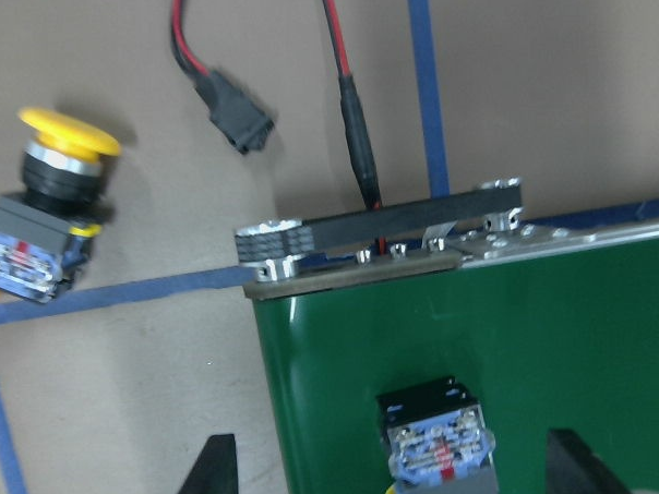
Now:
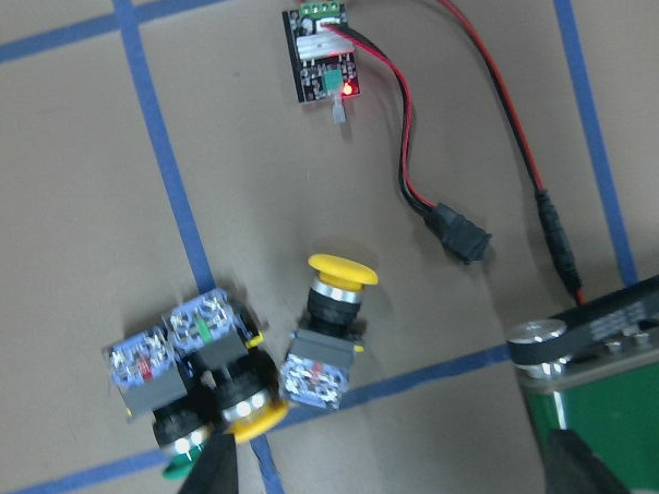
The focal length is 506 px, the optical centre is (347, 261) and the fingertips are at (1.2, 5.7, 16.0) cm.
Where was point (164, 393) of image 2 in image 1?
out of view
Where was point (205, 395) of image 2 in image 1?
out of view
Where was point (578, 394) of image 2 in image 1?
[304, 303]
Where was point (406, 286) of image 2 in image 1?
[169, 170]
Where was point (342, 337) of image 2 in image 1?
[61, 216]
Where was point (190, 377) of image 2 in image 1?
out of view
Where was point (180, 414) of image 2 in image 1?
out of view
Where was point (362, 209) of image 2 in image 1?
[121, 66]
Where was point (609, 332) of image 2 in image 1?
[361, 237]
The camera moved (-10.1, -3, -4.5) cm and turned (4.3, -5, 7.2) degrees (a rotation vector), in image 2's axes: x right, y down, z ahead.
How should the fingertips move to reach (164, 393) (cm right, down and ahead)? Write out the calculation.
Match in image 1: out of view, so can't triangulate
Depth by eye ≈ 26.3 cm
Right of the camera = (x - centre x) · depth / focal length = (164 - 347) · 26.3 / 506 = -9.5 cm
Down from the camera = (y - centre y) · depth / focal length = (393 - 261) · 26.3 / 506 = 6.9 cm
Offset = (right, down, depth) - fingertips = (-9.5, 6.9, 26.3) - (1.2, 5.7, 16.0) = (-10.7, 1.2, 10.3) cm
Between the fingers? no
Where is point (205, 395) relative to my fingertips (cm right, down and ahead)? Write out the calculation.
Match in image 1: out of view, so can't triangulate
Depth by eye ≈ 27.7 cm
Right of the camera = (x - centre x) · depth / focal length = (205 - 347) · 27.7 / 506 = -7.8 cm
Down from the camera = (y - centre y) · depth / focal length = (395 - 261) · 27.7 / 506 = 7.3 cm
Offset = (right, down, depth) - fingertips = (-7.8, 7.3, 27.7) - (1.2, 5.7, 16.0) = (-9.0, 1.6, 11.7) cm
Between the fingers? no
